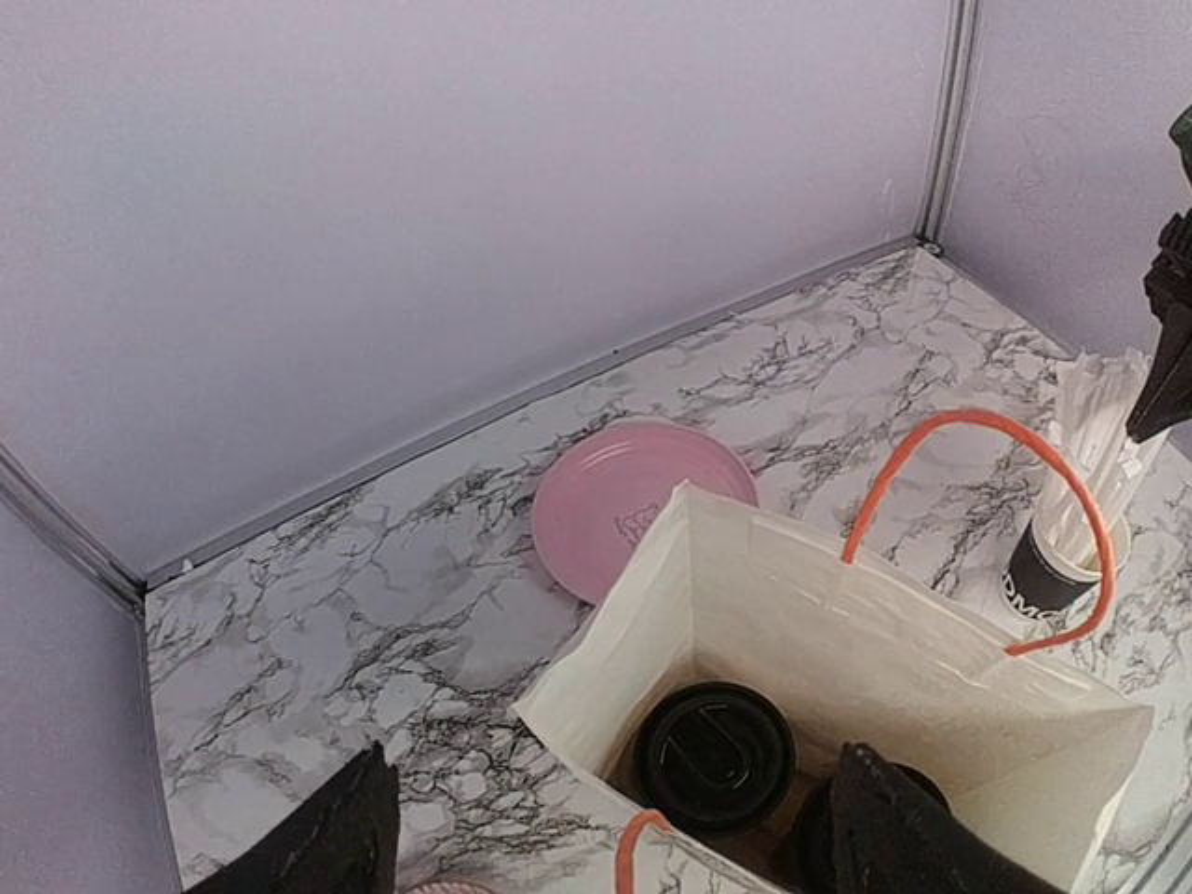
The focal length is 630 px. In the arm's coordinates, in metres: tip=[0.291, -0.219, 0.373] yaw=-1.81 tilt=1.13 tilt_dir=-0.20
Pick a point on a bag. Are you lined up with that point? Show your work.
Bag: at (738, 595)
Spot straight below the gripper: (660, 872)
Error right in the picture ≈ 0.045 m
Error up in the picture ≈ 0.114 m
Picture right, in the arm's axes = (cos(yaw), sin(yaw)) = (cos(-1.81), sin(-1.81)) = (-0.237, -0.972)
Picture up, in the arm's axes = (-sin(yaw), cos(yaw)) = (0.972, -0.237)
Move = error right × picture right + error up × picture up = 0.045 × (-0.237, -0.972) + 0.114 × (0.972, -0.237) = (0.100, -0.071) m
New position = tip + move = (0.291, -0.219) + (0.100, -0.071) = (0.391, -0.290) m
Distance to move = √(0.100² + (-0.071)²) = 0.123 m
Lined up (within 0.02 m)? 0.123 ≥ 0.02, so no
